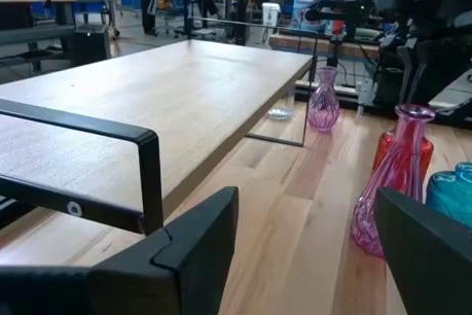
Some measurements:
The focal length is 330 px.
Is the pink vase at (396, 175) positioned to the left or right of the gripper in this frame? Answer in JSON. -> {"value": "right"}
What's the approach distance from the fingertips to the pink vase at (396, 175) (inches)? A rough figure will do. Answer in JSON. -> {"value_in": 7}
